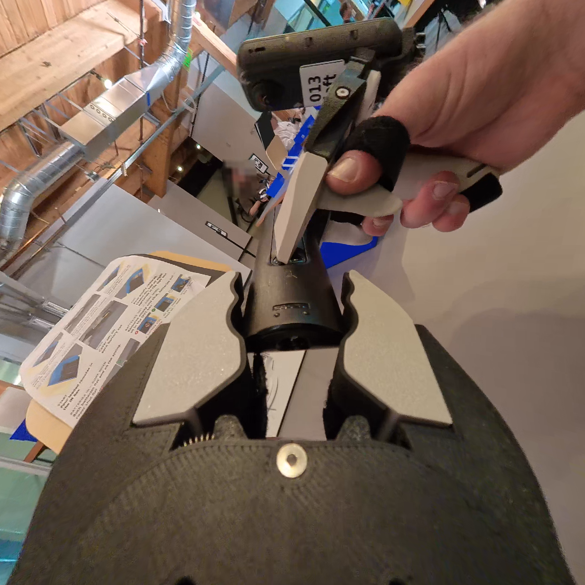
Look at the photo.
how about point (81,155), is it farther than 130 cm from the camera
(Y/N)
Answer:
Y
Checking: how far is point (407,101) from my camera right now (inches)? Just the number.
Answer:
4.8
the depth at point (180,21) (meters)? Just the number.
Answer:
3.114
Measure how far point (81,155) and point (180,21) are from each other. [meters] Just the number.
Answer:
2.148
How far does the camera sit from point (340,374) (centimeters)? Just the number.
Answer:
7.2
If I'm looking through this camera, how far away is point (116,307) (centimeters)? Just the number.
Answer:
43.7
